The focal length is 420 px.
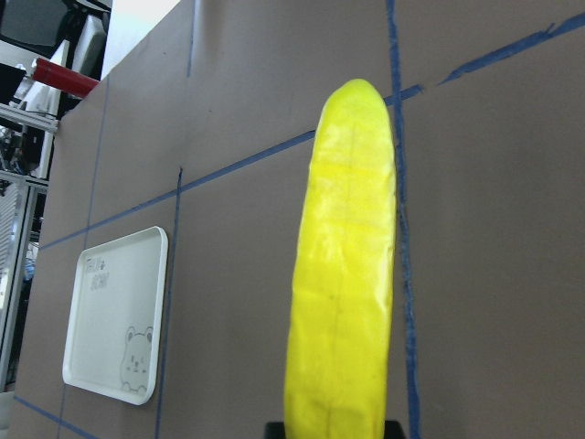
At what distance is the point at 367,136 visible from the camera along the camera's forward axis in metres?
0.14

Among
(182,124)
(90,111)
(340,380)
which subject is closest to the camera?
(340,380)

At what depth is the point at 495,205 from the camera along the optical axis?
12.41 inches

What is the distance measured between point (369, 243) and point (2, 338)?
1.92 m

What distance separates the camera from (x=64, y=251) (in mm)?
1041

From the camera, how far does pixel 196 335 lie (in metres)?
0.56

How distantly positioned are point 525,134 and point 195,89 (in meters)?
0.54

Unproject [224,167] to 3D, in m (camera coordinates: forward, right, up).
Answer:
(0.592, -0.097, 0.070)

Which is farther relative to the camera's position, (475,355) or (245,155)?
(245,155)

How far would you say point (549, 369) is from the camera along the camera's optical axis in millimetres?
271

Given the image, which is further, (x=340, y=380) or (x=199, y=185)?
(x=199, y=185)

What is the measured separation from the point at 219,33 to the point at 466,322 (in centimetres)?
57.9

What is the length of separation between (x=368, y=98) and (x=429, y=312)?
23.7cm

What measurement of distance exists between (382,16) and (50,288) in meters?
1.02

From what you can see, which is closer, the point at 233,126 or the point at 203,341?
the point at 203,341

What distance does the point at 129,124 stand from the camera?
2.924 ft

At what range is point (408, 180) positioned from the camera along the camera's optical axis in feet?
1.23

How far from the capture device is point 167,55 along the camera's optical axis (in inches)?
32.00

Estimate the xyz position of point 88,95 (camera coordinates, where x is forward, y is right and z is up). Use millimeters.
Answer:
(1158, -563, 336)

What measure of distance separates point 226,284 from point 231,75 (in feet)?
1.01

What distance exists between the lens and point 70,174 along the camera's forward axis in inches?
44.68

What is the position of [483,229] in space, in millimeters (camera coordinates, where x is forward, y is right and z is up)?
(319, 143, -8)

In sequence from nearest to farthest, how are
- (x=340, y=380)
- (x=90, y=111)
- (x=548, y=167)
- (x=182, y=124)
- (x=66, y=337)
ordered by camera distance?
1. (x=340, y=380)
2. (x=548, y=167)
3. (x=182, y=124)
4. (x=66, y=337)
5. (x=90, y=111)
